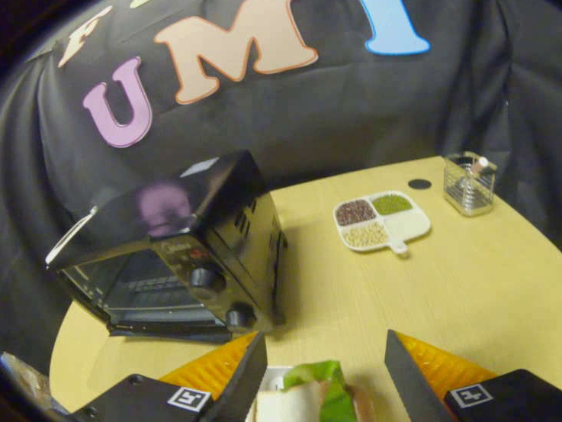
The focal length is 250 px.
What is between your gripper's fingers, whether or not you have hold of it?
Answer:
Something white with a green leafy piece
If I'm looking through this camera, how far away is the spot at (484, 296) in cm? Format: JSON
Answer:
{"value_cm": 21.6}
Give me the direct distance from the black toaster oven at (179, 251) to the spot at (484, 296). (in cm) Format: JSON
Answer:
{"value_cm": 34.7}
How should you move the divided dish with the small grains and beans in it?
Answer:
Keep it level and move it slowly so the contents don't spill or mix between sections.
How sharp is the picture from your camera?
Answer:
The picture is somewhat soft and grainy, so fine details are hard to make out.
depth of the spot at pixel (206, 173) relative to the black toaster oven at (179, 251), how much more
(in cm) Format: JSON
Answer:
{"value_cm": 11.2}
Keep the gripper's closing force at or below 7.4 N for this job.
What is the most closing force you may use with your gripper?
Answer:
You may use at most 7.4 N of closing force.
